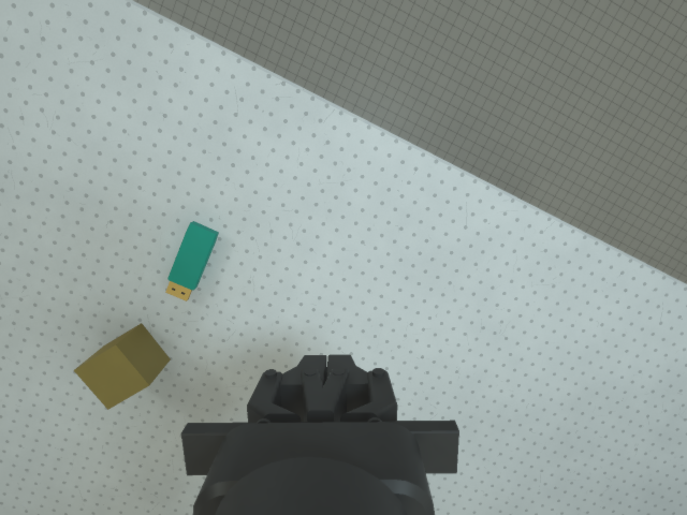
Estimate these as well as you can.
Q1. Is my hand nearer to the plug seen at column 191, row 260 or to the spot at pixel column 601, row 509?
A1. the plug seen at column 191, row 260

Q2. For the next grasp on the cube seen at column 123, row 366, shift left or shift right?
A2. left

Q3. Gripper-to-spot at pixel column 465, row 184 alignment offset, please.
A3. right by 8 cm, then up by 8 cm

Q4. Relative to the hand, does the spot at pixel column 628, row 350 fall on the left or right?
A4. right

Q5. How far away along the pointing direction is the cube seen at column 123, row 366 from the gripper fingertips?
A5. 5 cm

Q6. How far forward must the end effector still travel before its fingertips draw even with the spot at pixel column 628, row 350?
A6. 10 cm

Q7. How far in the gripper's pointing direction does the spot at pixel column 465, row 184 lie beyond the fingertips?
A7. 9 cm

